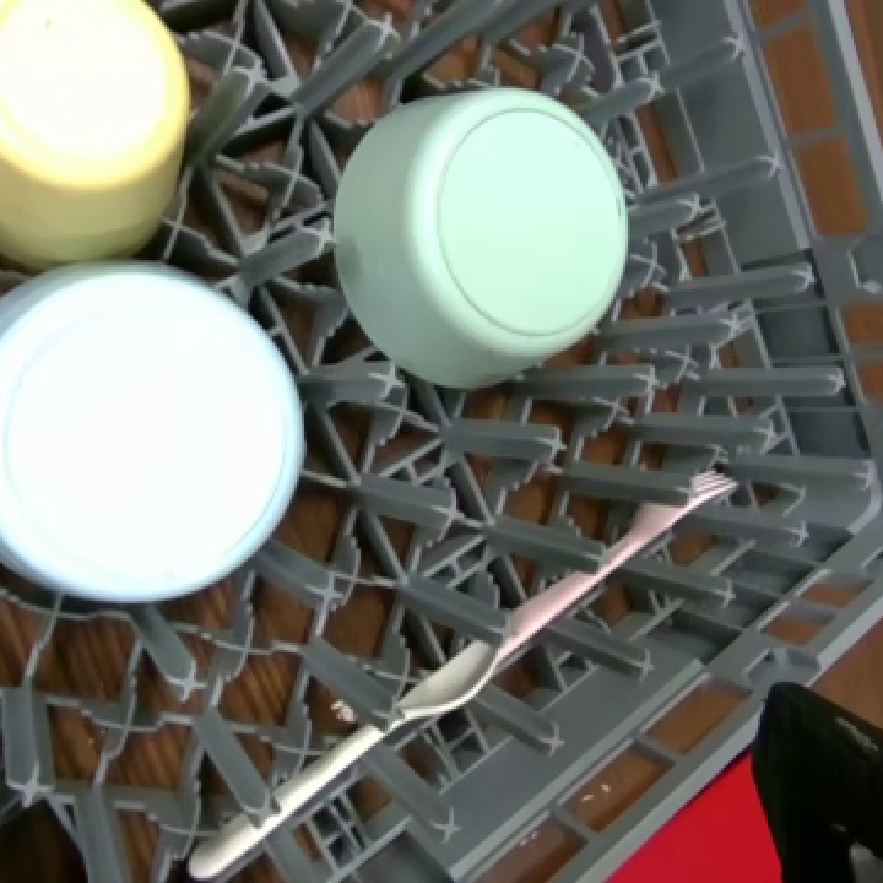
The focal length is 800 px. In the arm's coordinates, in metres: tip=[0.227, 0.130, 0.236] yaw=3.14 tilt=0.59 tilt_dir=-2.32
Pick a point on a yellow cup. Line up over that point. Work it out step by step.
Yellow cup: pixel (62, 128)
Where the gripper would land: (154, 539)
Offset right in the image ≈ -0.026 m
Offset up in the image ≈ 0.114 m
Image right, in the arm's axes = (cos(yaw), sin(yaw)) = (cos(3.14), sin(3.14)) = (-1.000, 0.002)
Image up, in the arm's axes = (-sin(yaw), cos(yaw)) = (-0.002, -1.000)
Move = offset right × image right + offset up × image up = -0.026 × (-1.000, 0.002) + 0.114 × (-0.002, -1.000) = (0.026, -0.114) m
Target = tip + move = (0.227, 0.130) + (0.026, -0.114) = (0.253, 0.016) m
Distance to move = √(0.026² + (-0.114)²) = 0.117 m
Already lined up (within 0.02 m)? 0.117 ≥ 0.02, so no
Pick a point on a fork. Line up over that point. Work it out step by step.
Fork: pixel (474, 668)
Where the gripper would land: (154, 539)
Offset right in the image ≈ 0.151 m
Offset up in the image ≈ -0.076 m
Image right, in the arm's axes = (cos(yaw), sin(yaw)) = (cos(3.14), sin(3.14)) = (-1.000, 0.002)
Image up, in the arm's axes = (-sin(yaw), cos(yaw)) = (-0.002, -1.000)
Move = offset right × image right + offset up × image up = 0.151 × (-1.000, 0.002) + (-0.076) × (-0.002, -1.000) = (-0.151, 0.076) m
Target = tip + move = (0.227, 0.130) + (-0.151, 0.076) = (0.076, 0.206) m
Distance to move = √((-0.151)² + 0.076²) = 0.169 m
Already lined up (within 0.02 m)? 0.169 ≥ 0.02, so no
